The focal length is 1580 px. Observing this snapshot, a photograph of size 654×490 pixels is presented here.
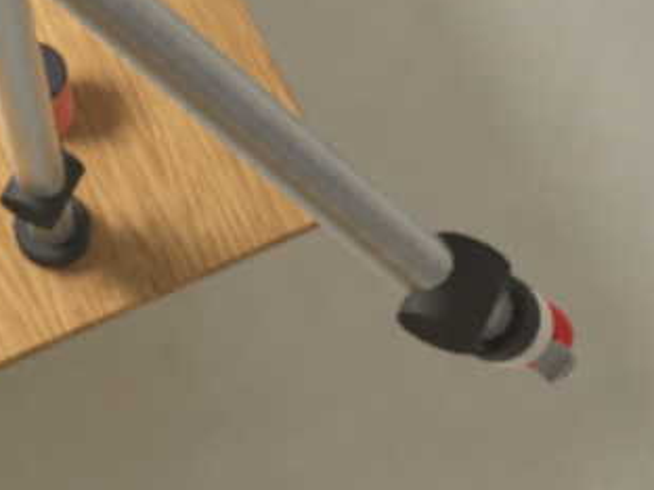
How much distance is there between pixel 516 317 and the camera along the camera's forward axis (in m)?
1.211

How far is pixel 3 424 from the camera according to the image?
231.1cm

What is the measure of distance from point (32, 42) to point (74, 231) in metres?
0.457

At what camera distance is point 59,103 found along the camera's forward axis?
167.8 centimetres

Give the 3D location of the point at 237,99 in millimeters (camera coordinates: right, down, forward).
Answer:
(-61, -100, 1083)

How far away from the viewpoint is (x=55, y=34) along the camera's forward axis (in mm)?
1793

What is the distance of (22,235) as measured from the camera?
5.501ft

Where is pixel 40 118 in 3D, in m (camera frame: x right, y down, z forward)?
(-0.249, -0.111, 1.375)

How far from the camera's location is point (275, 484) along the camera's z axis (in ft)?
7.607

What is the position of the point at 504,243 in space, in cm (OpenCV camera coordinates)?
(27.5, -0.2, 247.2)

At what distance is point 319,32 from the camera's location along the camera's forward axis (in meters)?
2.561

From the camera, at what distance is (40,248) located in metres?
1.674

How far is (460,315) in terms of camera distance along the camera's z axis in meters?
1.123
